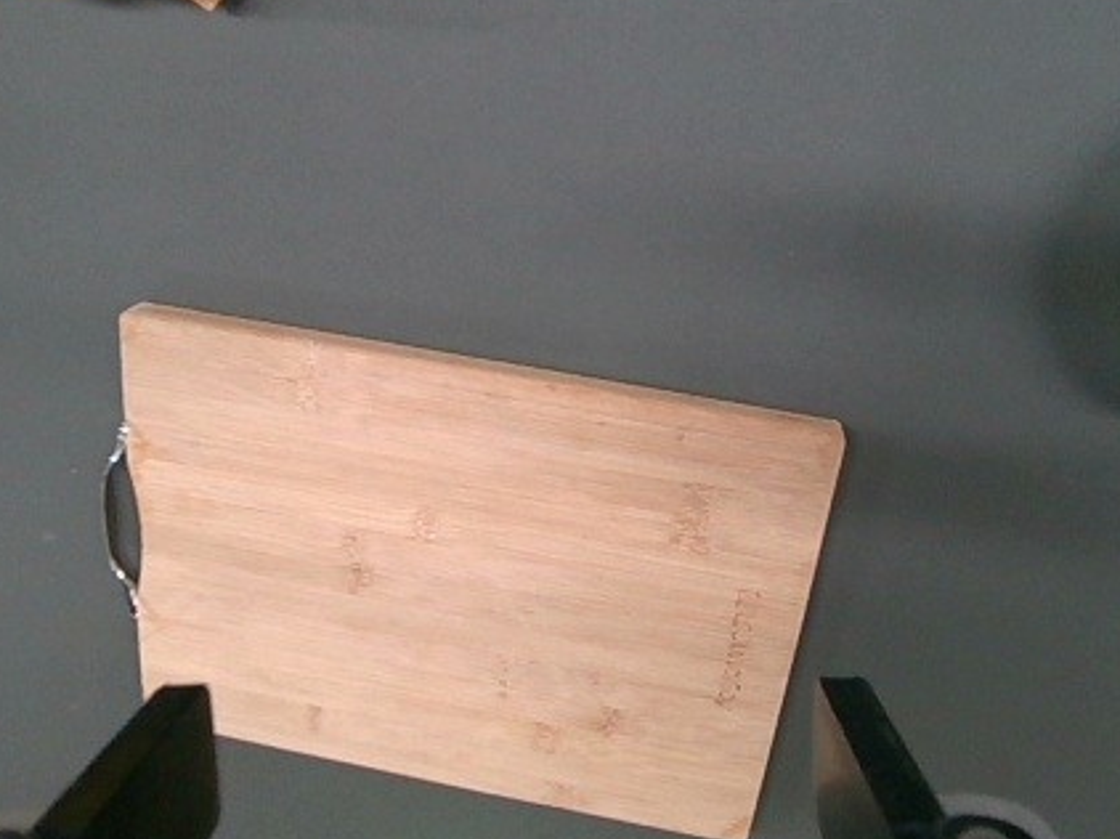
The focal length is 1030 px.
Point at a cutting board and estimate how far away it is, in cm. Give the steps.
Pixel: (460, 572)
Edge pixels: (141, 519), (797, 633)
Size in the image = √((797 − 141)² + (633 − 519)²) = 666 px
True size ≈ 32.2 cm
Distance = focal length × true size / size in the image = 1030 × 32.2 / 666 = 49.8 cm
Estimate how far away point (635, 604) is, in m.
0.481
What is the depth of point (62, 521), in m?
0.531
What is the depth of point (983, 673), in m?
0.483
